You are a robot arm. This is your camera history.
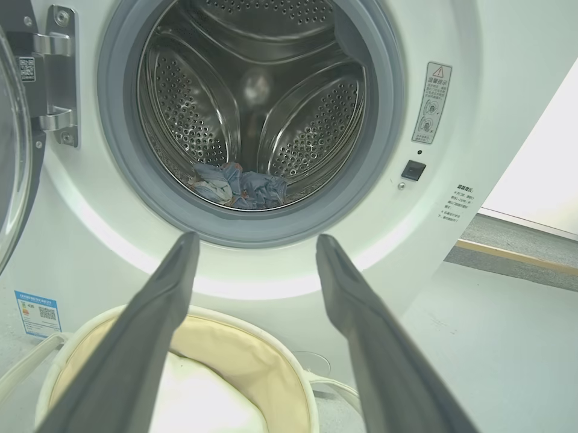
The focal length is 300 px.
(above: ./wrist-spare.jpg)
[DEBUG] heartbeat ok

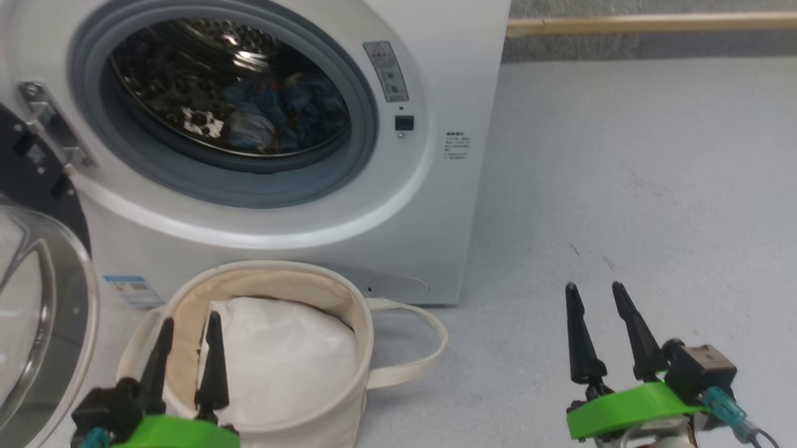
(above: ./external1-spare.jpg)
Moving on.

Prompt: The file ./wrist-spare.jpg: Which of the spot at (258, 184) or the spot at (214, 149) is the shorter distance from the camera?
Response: the spot at (258, 184)

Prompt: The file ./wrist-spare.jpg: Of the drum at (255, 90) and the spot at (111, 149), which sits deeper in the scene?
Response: the drum at (255, 90)

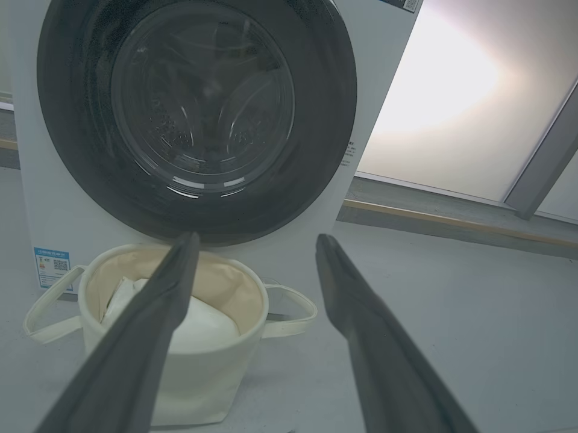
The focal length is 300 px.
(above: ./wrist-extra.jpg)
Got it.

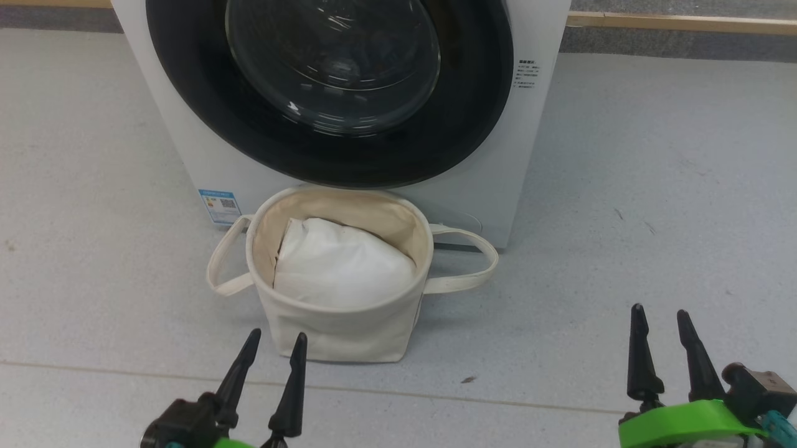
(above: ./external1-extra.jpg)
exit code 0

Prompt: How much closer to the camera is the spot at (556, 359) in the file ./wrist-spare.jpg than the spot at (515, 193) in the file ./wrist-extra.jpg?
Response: 1014 mm

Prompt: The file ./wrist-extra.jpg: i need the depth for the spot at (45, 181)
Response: 484 mm

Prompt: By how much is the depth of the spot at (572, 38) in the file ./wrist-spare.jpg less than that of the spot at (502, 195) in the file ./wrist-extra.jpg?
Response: 1689 mm

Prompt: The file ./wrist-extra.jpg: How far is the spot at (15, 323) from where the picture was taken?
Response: 553 mm

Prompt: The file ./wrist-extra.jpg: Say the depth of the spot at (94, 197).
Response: 480 mm

